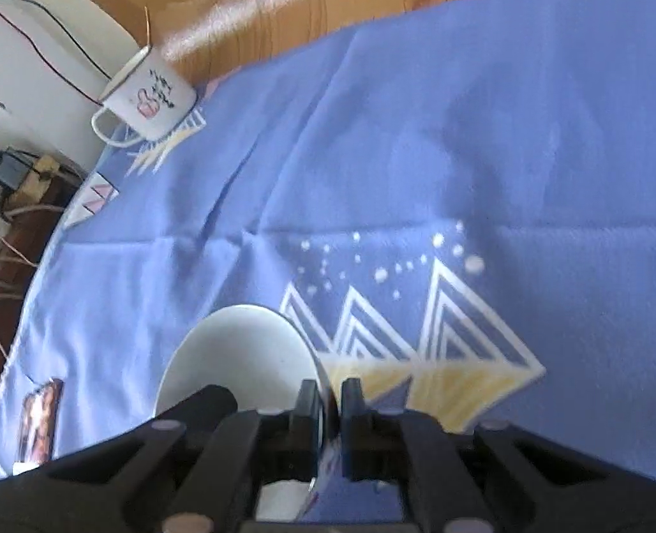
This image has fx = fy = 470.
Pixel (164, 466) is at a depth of 7 centimetres.
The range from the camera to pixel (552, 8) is 26 centimetres.
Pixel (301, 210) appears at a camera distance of 29 centimetres.
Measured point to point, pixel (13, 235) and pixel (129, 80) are 38 centimetres apart.
